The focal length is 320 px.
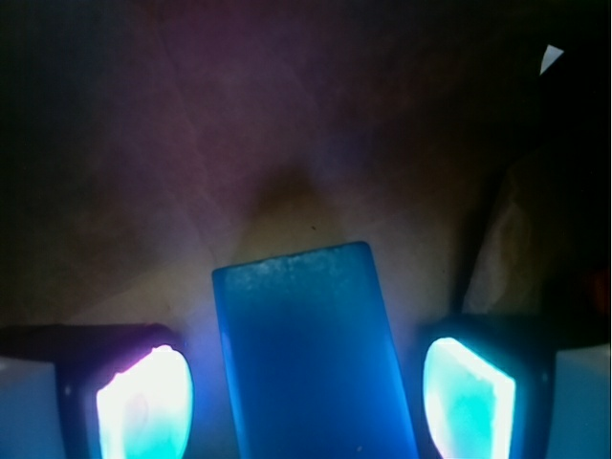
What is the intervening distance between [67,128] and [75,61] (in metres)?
0.025

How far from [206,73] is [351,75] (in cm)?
4.7

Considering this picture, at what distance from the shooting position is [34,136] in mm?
99

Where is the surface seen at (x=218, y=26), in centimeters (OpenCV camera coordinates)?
(-2.4, -6.9, 10.1)

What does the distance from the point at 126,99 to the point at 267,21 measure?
53 mm

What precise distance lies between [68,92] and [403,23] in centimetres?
11.5

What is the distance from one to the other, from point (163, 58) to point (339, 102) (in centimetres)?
6.0

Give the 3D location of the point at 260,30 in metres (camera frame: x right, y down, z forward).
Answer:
(-0.010, -0.067, 0.101)

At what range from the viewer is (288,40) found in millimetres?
101

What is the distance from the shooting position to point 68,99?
0.331 ft

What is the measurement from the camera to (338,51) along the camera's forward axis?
0.329 feet

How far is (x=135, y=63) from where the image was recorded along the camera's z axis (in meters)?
0.102

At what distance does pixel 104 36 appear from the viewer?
0.102 metres

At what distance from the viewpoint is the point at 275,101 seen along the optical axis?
0.101 metres

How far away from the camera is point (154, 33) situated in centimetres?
10.2

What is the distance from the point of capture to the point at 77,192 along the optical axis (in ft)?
0.321

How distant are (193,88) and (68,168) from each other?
0.159 feet

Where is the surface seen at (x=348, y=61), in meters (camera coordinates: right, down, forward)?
(0.019, -0.056, 0.100)
